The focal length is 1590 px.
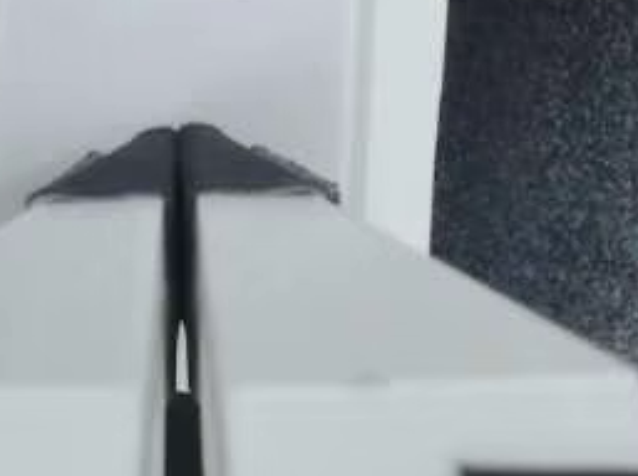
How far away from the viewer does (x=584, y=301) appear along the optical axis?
0.206 metres

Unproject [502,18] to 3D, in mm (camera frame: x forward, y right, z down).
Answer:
(205, 24, -28)

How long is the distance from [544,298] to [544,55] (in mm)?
31

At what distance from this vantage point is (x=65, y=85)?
0.158m

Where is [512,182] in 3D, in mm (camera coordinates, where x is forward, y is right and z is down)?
(205, 25, -7)

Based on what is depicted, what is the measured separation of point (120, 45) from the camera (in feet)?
0.525

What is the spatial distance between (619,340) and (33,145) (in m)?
0.086

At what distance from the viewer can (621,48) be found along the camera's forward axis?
0.679 ft

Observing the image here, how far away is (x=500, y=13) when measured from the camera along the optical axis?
0.205 m

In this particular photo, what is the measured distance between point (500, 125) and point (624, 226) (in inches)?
0.80

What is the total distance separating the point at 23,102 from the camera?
0.157m

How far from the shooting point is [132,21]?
161 millimetres

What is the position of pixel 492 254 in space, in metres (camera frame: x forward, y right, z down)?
(0.205, 0.022, 0.002)

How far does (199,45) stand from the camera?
0.535ft

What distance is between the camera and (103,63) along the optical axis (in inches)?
6.26
